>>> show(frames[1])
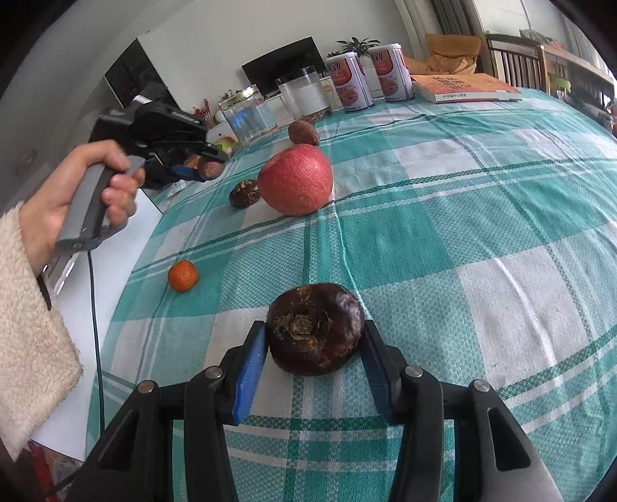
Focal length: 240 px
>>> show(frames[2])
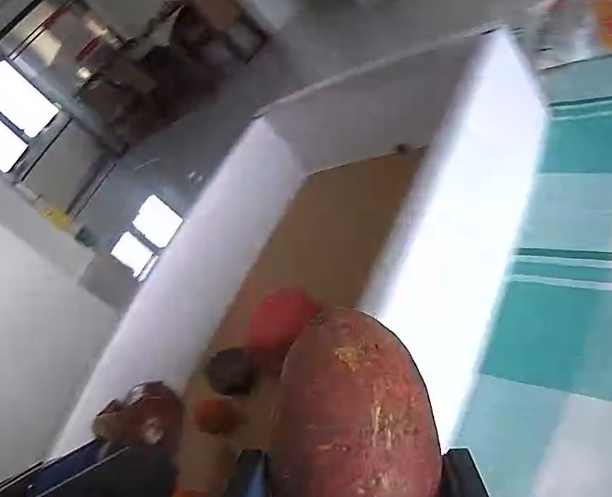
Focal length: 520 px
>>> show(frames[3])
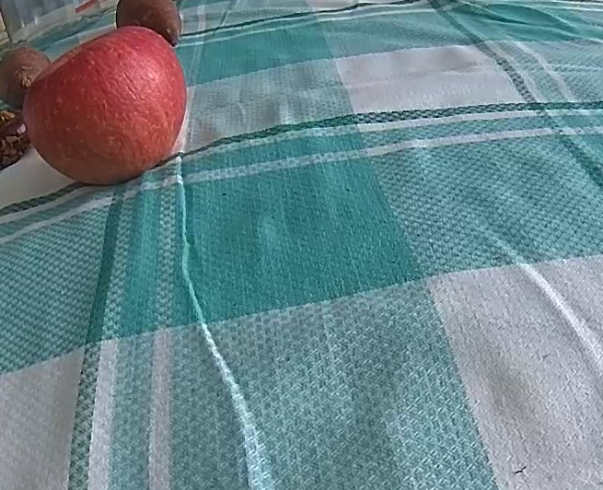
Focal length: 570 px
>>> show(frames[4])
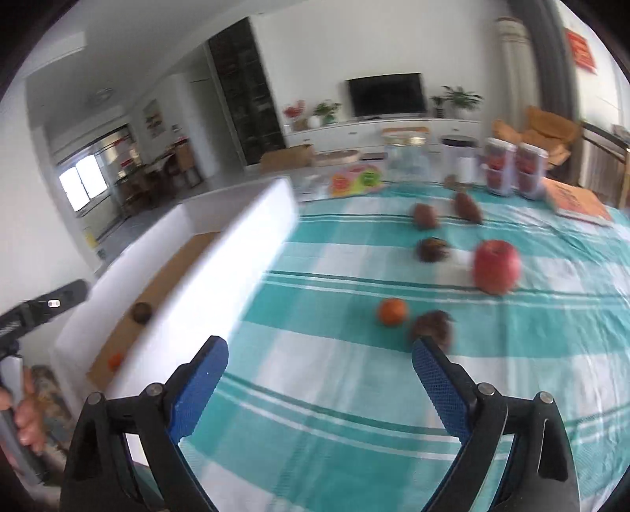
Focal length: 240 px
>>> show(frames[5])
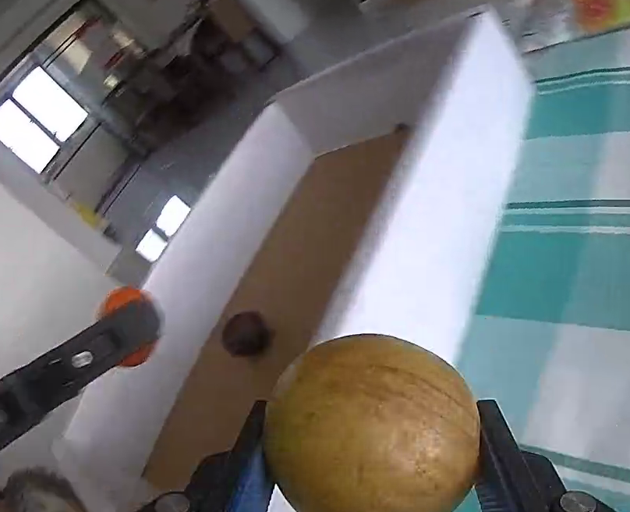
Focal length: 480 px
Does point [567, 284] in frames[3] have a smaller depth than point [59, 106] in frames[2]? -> yep
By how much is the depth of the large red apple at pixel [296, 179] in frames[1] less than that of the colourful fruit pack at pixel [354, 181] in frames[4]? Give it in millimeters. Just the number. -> 301
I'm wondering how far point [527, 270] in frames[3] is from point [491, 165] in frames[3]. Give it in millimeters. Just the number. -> 57
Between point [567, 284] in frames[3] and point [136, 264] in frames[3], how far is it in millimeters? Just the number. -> 132
